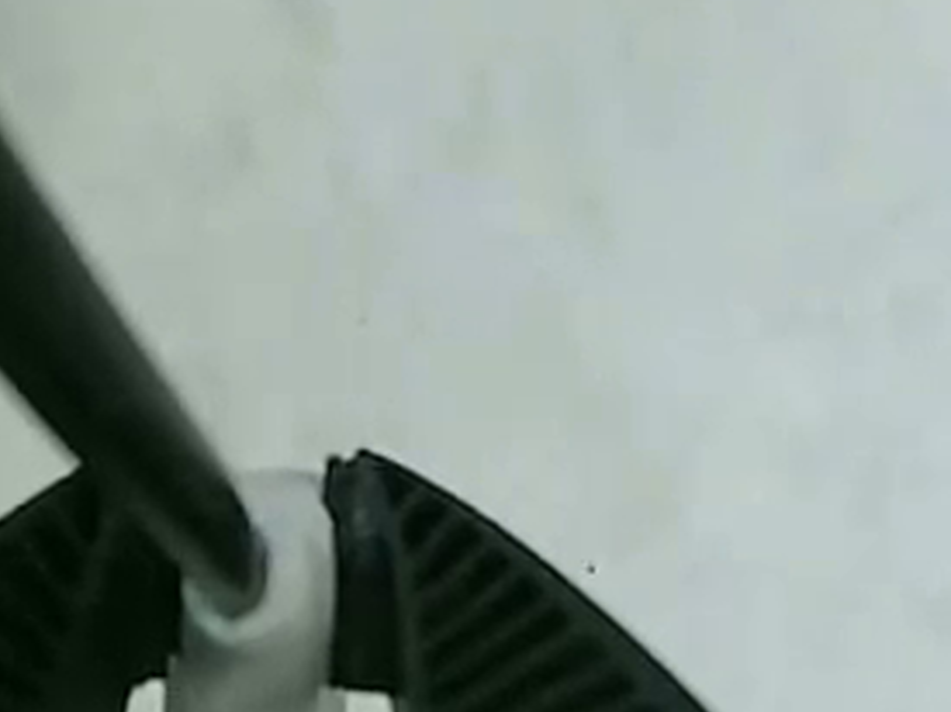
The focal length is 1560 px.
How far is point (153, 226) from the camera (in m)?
0.210
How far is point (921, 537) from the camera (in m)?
0.215
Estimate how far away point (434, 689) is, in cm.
10.4
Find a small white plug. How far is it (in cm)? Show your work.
Pixel: (250, 679)
Edges: (181, 625), (333, 625)
Size in the image = 333 - 181 = 152 px
Physical size: about 1.2 cm
Distance = focal length * physical size / size in the image = 1560 * 1.2 / 152 = 12.3 cm
